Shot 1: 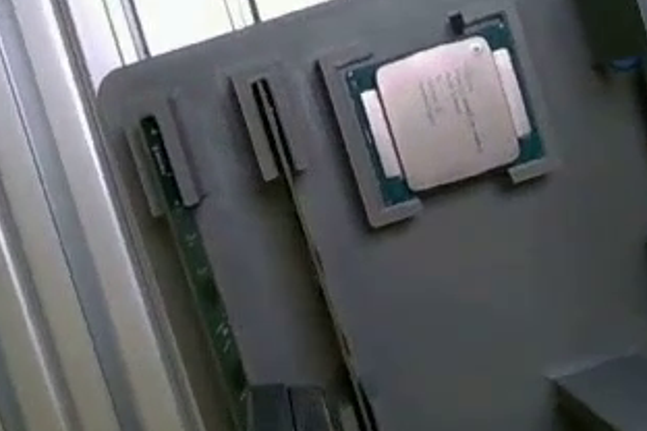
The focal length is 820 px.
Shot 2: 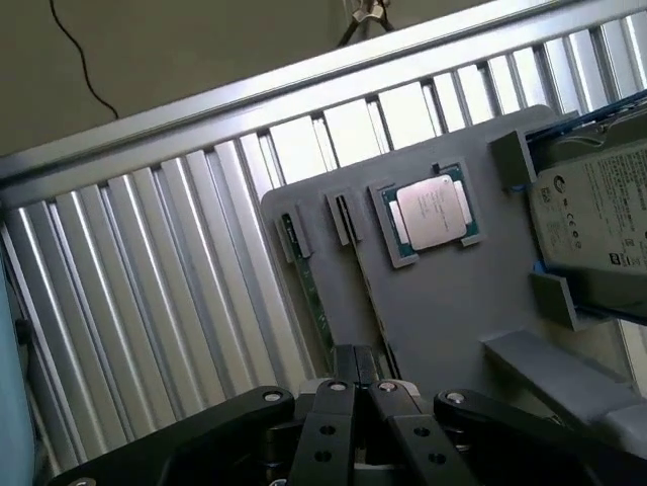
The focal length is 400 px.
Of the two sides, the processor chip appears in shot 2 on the right.
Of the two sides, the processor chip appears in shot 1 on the right.
